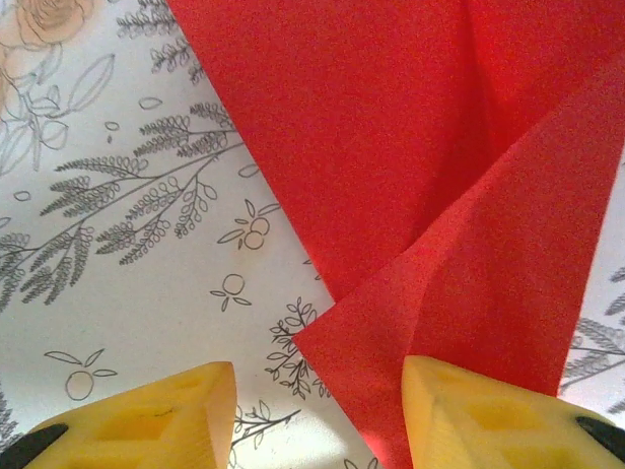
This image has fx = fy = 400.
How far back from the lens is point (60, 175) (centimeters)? 11.6 cm
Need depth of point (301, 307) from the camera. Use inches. 4.0 in
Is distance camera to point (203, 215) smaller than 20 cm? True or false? True
